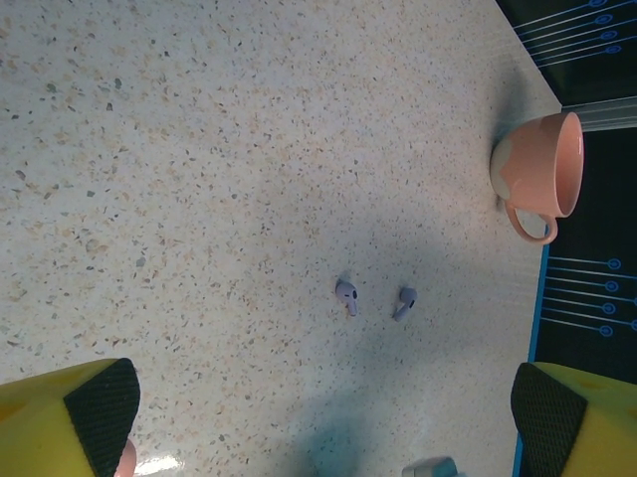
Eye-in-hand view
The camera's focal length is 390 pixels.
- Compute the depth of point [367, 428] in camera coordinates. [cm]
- I'd say 33 centimetres.
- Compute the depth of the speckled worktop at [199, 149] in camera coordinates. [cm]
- I'd say 21 centimetres.
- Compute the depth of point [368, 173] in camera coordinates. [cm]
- I'd say 31 centimetres.
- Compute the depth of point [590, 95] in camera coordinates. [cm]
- I'd say 63 centimetres.
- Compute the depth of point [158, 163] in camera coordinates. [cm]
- I'd say 19 centimetres.
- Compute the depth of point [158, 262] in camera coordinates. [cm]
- I'd say 20 centimetres.
